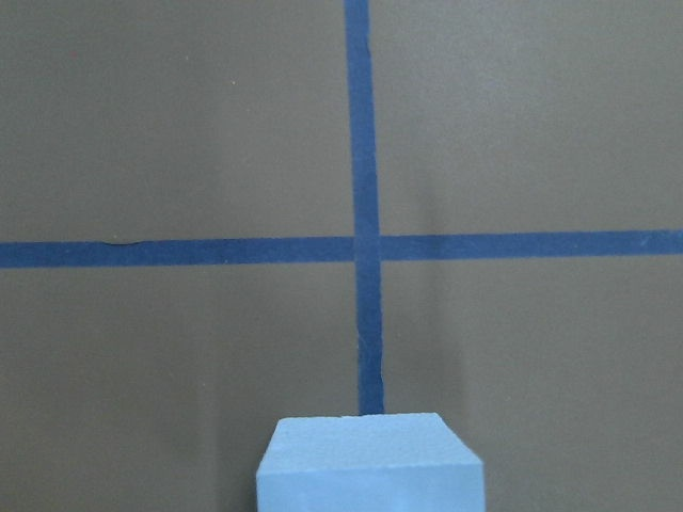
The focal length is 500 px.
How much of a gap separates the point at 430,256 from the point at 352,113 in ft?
0.214

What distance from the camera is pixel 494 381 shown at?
0.191 meters

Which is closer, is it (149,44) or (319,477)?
(319,477)

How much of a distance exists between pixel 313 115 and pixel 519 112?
0.273 feet

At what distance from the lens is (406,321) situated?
192 mm

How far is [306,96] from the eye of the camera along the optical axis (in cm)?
19.9

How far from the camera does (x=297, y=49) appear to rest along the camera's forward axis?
0.201 m

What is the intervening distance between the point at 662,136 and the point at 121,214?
21.9 centimetres

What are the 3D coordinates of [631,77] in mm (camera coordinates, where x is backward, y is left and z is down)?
(-202, -119, -74)

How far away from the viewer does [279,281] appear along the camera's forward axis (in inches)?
7.59

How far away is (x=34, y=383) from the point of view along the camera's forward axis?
0.616 ft

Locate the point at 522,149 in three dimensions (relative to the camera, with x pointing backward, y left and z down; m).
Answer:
(-0.199, -0.073, -0.043)

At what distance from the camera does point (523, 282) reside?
0.194 meters

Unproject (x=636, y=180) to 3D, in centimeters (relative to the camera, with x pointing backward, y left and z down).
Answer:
(-19.8, -11.8, -3.1)

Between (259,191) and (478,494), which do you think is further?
(259,191)

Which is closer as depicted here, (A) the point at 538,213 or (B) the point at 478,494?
(B) the point at 478,494

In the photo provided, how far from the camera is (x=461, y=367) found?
19.1cm

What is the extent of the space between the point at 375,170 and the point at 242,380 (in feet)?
0.317

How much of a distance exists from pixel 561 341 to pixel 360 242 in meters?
0.087

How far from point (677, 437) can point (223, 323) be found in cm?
18.1

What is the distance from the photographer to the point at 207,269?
0.632ft
